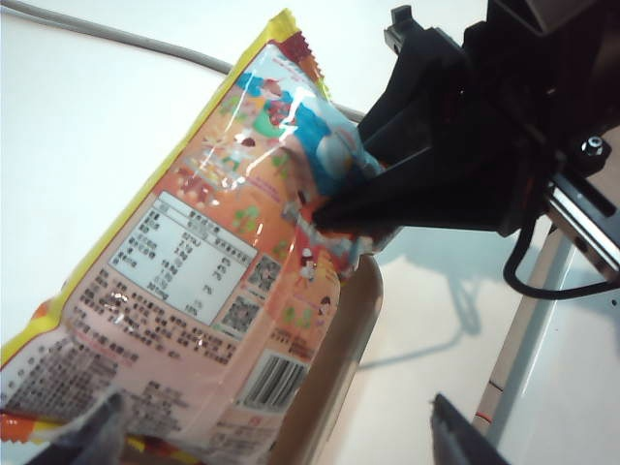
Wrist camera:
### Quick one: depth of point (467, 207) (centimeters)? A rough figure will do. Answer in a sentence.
The z-distance from the camera to point (467, 207) is 19 centimeters.

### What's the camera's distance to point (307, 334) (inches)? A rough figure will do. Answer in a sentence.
Seen from the camera, point (307, 334) lies at a depth of 7 inches.

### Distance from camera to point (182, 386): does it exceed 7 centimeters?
yes

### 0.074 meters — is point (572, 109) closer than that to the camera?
no

